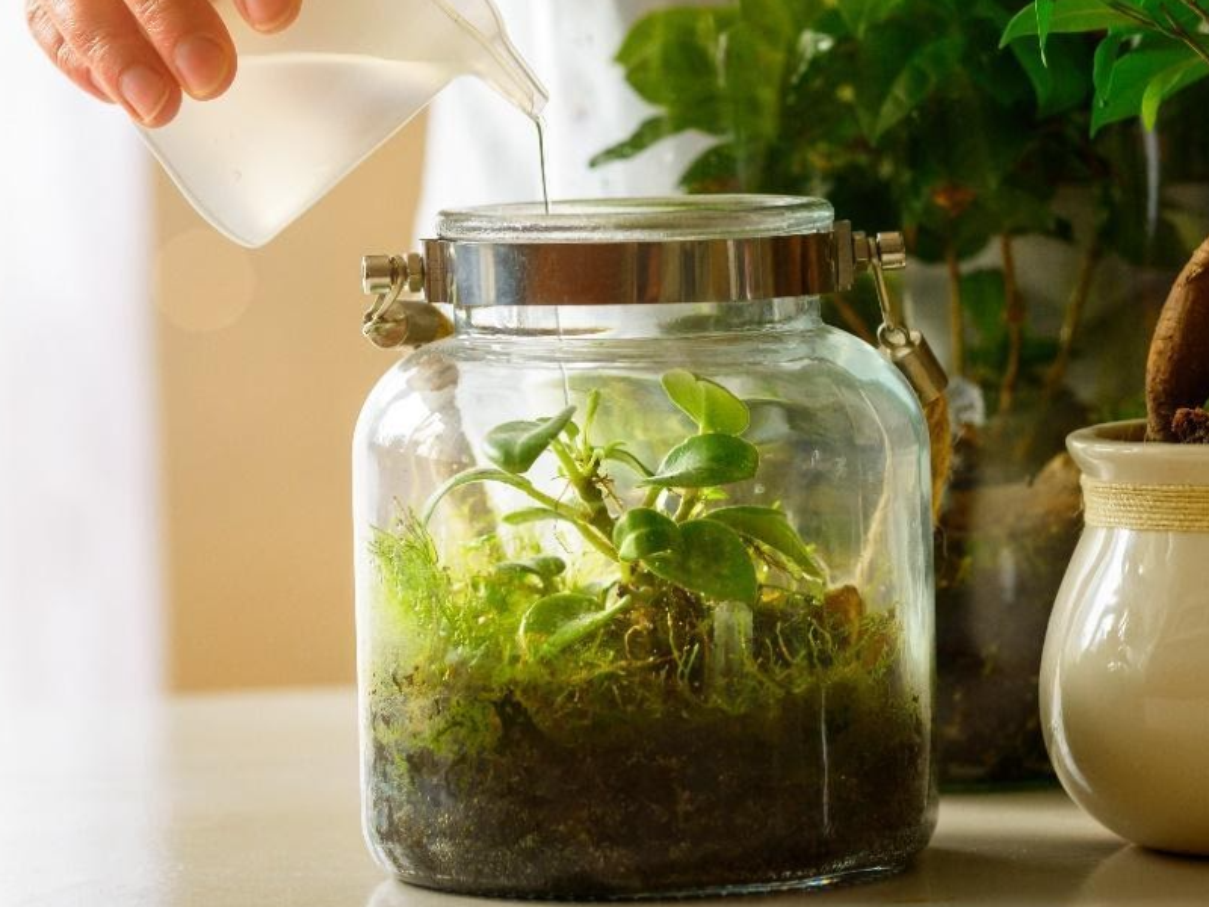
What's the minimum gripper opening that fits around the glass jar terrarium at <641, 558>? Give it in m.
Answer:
0.136 m
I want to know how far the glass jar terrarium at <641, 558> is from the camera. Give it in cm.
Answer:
76.2 cm
